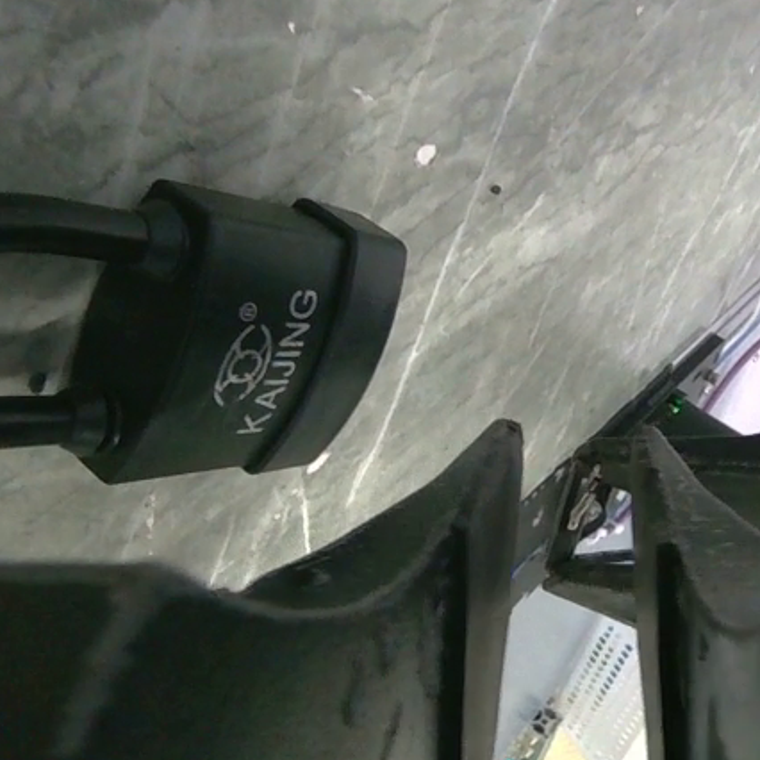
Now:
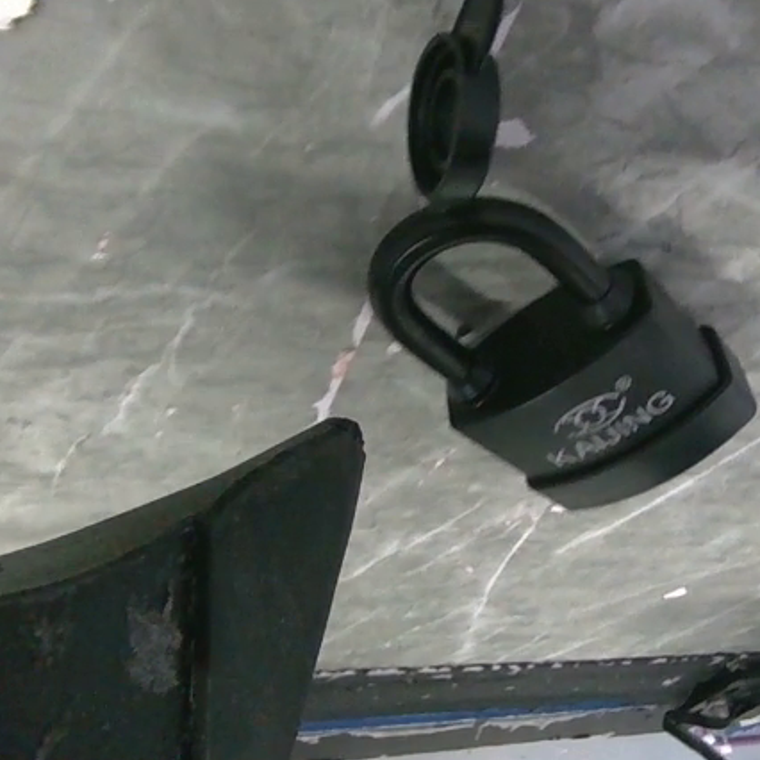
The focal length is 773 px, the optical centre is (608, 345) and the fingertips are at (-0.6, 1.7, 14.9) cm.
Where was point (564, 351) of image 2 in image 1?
[158, 326]
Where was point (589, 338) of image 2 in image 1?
[172, 293]
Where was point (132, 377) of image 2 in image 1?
out of view
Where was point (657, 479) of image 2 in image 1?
[363, 374]
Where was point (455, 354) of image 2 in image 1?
[46, 409]
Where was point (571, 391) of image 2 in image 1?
[201, 355]
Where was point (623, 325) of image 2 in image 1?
[195, 257]
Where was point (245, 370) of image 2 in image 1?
out of view
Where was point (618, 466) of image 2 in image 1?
[315, 389]
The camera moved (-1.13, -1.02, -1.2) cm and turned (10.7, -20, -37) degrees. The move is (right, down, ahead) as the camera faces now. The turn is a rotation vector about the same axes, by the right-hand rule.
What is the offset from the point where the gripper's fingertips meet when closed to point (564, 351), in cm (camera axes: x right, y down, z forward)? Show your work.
Same point in image 1: (158, 326)
Lens distortion: small
With the camera's turn undone = (158, 326) rotated by (-10.7, 20, 37) degrees = (501, 301)
Disparity in x = 501 - 564 = -63 px
Pixels from centre = 501 - 608 = -107 px
Depth = (focal length · move right - pixels from centre · move ahead) / disparity = (773 · (-1.13) - (-107) · (-1.2)) / (-63) = (-873.49 - 128.4) / (-63) = -1001.89 / (-63) = 15.9 cm
Right of the camera = (x - centre x) · depth / focal length = (564 - 608) · 15.9 / 773 = -0.9 cm
Down from the camera = (y - centre y) · depth / focal length = (351 - 345) · 15.9 / 773 = 0.1 cm
Offset = (right, down, depth) - fingertips = (-0.9, 0.1, 15.9) - (-0.6, 1.7, 14.9) = (-0.3, -1.6, 1.0) cm
Between the fingers? no
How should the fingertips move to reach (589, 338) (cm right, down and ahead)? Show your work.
Same point in image 1: (172, 293)
Lens distortion: small
With the camera's turn undone = (172, 293) rotated by (-10.7, 20, 37) degrees = (528, 285)
Disparity in x = 528 - 589 = -61 px
Pixels from centre = 528 - 608 = -80 px
Depth = (focal length · move right - pixels from centre · move ahead) / disparity = (773 · (-1.13) - (-80) · (-1.2)) / (-61) = (-873.49 - 96) / (-61) = -969.49 / (-61) = 15.9 cm
Right of the camera = (x - centre x) · depth / focal length = (589 - 608) · 15.9 / 773 = -0.4 cm
Down from the camera = (y - centre y) · depth / focal length = (338 - 345) · 15.9 / 773 = -0.1 cm
Offset = (right, down, depth) - fingertips = (-0.4, -0.1, 15.9) - (-0.6, 1.7, 14.9) = (0.2, -1.8, 1.0) cm
Between the fingers? no
